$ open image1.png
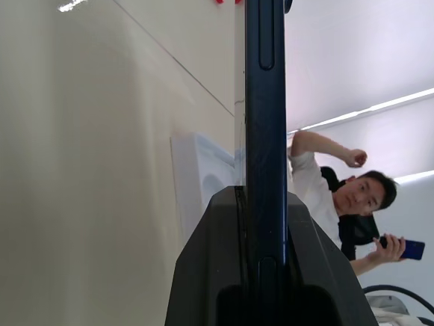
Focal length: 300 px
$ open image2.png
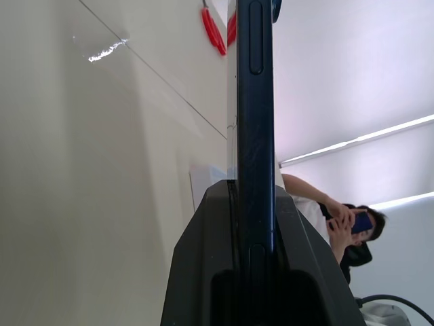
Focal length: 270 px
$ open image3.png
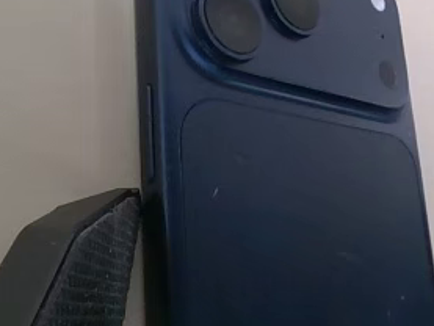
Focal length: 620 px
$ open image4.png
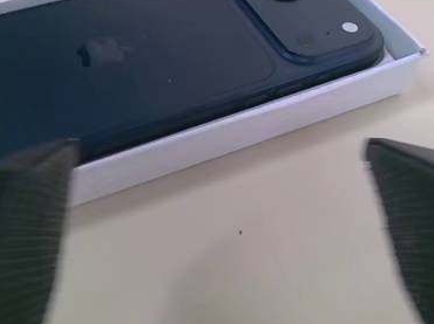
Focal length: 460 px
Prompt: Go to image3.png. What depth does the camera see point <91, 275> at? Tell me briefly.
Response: 3.1 inches, roughly.

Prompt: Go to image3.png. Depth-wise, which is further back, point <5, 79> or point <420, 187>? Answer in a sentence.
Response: Point <420, 187> lies farther out.

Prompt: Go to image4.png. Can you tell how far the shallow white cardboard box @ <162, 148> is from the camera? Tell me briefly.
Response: Maybe 6.2 inches.

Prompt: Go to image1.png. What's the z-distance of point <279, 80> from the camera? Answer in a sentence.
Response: It's 2.5 inches away.

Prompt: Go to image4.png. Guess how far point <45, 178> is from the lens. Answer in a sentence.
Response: It's roughly 3.1 inches from the lens.

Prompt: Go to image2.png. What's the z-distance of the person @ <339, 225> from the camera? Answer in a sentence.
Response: Its depth is about 35.6 inches.

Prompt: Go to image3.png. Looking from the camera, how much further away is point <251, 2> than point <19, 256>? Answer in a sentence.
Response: It's 1.8 inches deeper.

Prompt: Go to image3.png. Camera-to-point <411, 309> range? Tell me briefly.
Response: Somewhere near 5.3 inches.

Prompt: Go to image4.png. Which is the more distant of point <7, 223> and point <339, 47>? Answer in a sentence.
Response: Point <339, 47>, it's more distant.

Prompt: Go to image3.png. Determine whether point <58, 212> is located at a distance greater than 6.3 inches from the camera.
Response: no

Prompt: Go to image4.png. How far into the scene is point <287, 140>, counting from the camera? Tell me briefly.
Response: Around 7.2 inches.

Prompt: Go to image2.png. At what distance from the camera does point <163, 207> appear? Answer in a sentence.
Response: Its depth is about 8.2 inches.

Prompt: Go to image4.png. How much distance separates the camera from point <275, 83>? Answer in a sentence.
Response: The camera is 6.7 inches from point <275, 83>.

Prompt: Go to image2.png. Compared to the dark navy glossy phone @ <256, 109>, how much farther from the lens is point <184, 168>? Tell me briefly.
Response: Estimated 7.8 inches.

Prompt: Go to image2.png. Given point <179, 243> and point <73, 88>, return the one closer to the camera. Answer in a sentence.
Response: Point <179, 243> is nearer.

